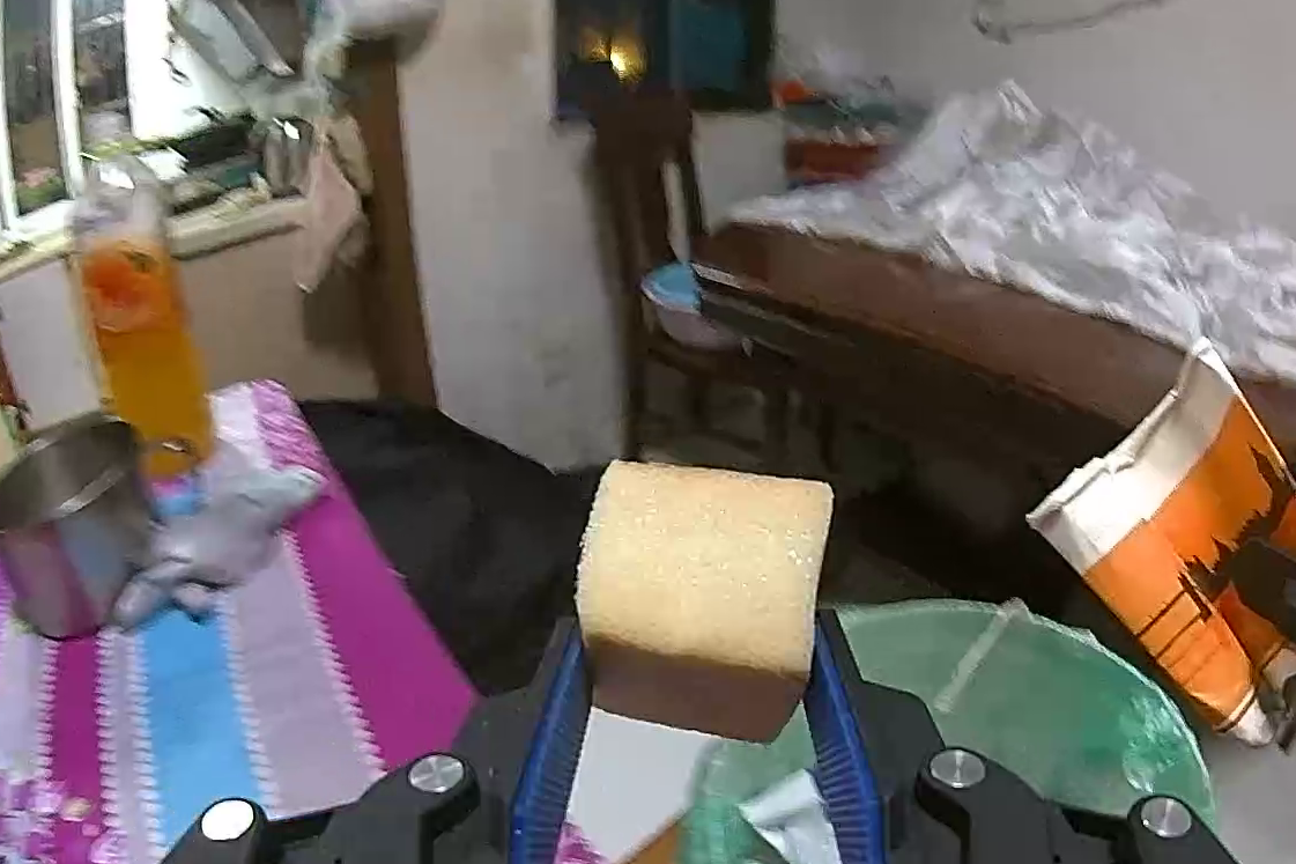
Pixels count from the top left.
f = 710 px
1. Given that the juice bottle won't move, must the yellow sponge block seen at <702, 568> go left or right to reach it?
left
2. The juice bottle stays put while the yellow sponge block seen at <702, 568> is moved to it. Is that move closer to the camera or farther from the camera?
farther
3. Tell me if the juice bottle is up or down from the yellow sponge block seen at <702, 568> in this photo.
up
4. Is the width of the yellow sponge block seen at <702, 568> smaller than 2.8 cm?
no
